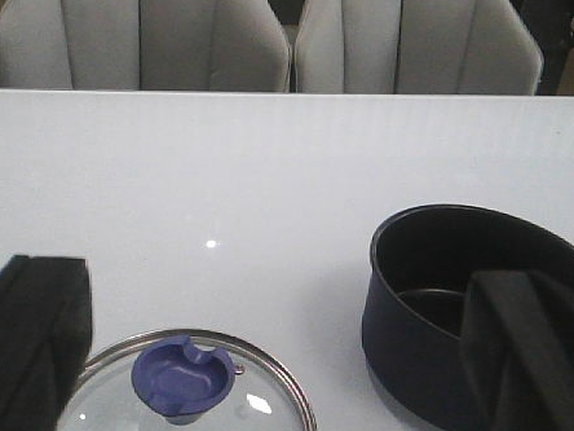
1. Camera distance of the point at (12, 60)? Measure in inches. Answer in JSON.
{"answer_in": 36.1}
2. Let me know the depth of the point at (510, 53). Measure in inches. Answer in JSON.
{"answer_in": 45.6}
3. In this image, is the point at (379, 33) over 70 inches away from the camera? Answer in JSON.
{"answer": false}
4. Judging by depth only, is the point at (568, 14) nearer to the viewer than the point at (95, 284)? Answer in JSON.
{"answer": false}
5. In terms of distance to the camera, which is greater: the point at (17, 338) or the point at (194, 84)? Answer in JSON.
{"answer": "point at (194, 84)"}
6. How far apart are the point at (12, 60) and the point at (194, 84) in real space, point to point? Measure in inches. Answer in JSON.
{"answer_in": 11.9}
